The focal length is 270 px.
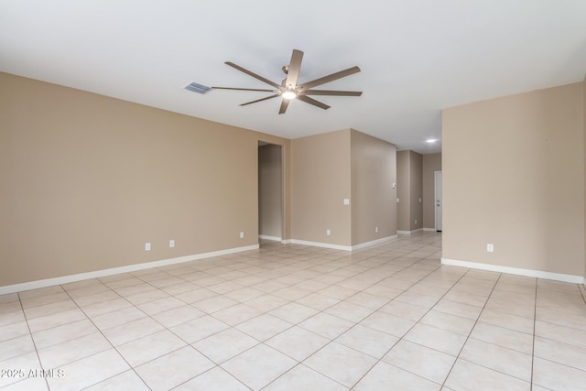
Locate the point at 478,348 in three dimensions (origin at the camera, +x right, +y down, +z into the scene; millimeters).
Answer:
(1386, 1143, 2043)

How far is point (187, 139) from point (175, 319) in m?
3.35

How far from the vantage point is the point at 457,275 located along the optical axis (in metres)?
4.00

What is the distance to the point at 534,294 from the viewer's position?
3.19 metres

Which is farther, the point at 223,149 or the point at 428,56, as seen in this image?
the point at 223,149

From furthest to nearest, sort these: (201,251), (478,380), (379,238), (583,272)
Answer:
(379,238) → (201,251) → (583,272) → (478,380)

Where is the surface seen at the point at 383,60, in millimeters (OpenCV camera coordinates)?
(989, -1476, 2998)

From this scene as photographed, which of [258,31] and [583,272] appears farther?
[583,272]

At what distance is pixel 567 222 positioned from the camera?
3.66m

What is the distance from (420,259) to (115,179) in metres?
5.31

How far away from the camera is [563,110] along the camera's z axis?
3.70m

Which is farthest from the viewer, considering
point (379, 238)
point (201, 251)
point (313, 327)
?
point (379, 238)

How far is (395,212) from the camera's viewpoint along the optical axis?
300 inches

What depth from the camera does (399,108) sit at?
15.1ft

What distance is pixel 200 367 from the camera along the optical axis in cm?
183

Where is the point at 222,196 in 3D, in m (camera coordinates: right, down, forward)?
(-1.42, 0.02, 5.53)

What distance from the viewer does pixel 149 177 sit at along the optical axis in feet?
14.8

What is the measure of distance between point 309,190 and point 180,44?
4396 mm

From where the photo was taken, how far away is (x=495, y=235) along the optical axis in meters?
4.19

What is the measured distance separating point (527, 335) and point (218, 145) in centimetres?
515

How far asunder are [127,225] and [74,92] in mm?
2014

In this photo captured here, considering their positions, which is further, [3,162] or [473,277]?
[473,277]

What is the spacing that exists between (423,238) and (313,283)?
5.13 metres
